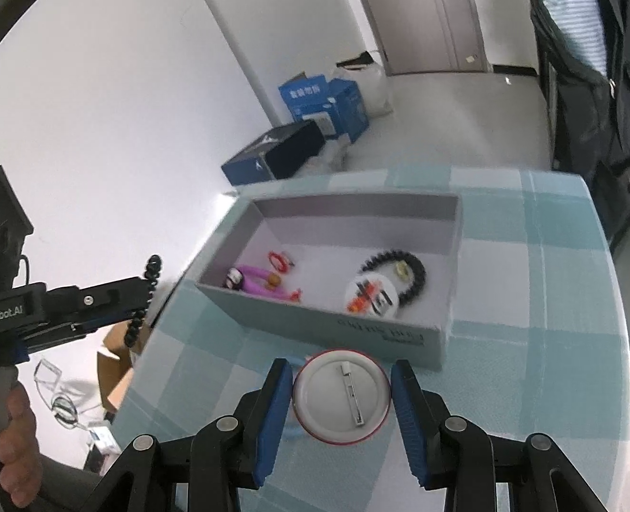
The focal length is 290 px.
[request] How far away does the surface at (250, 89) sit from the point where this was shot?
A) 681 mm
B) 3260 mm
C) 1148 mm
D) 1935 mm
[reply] C
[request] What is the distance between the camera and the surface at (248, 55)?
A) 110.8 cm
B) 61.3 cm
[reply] A
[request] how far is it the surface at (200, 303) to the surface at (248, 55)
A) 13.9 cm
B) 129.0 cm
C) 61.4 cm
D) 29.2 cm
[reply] B
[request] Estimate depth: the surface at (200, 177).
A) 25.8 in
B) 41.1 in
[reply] B
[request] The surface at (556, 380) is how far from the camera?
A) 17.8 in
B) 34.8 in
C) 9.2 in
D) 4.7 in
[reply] D
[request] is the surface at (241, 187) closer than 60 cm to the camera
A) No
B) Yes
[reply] A
